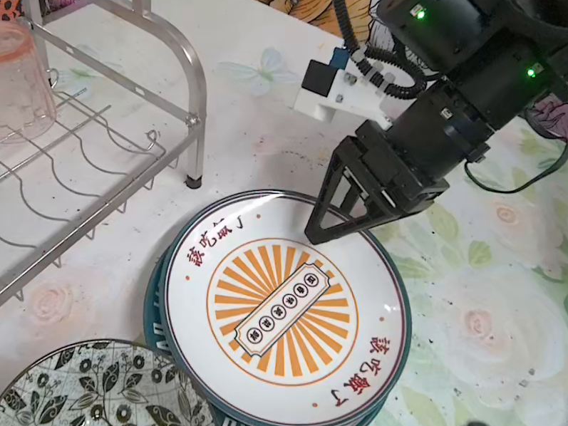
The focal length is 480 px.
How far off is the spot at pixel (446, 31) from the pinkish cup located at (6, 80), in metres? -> That's roughly 0.34 metres.
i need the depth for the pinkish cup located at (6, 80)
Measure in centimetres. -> The camera is 37 centimetres from the pinkish cup located at (6, 80).
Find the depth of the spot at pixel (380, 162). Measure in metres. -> About 0.37 metres.
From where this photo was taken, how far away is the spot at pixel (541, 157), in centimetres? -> Looks like 64 centimetres.
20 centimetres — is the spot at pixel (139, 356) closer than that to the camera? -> No.
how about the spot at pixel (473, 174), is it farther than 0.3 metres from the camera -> Yes.
